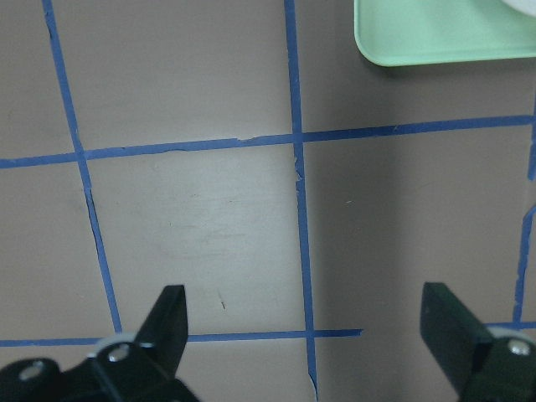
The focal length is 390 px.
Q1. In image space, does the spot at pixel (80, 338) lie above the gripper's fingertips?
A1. No.

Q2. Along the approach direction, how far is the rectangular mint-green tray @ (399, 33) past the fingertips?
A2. Close to 25.4 centimeters.

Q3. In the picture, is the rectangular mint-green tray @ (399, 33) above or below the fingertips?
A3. The rectangular mint-green tray @ (399, 33) appears above the fingertips in the picture.

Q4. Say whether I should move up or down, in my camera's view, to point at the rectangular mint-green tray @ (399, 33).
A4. Shift up, then it points at the rectangular mint-green tray @ (399, 33).

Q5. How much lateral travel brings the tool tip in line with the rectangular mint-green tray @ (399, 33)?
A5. From here, 10.2 centimeters to the right.

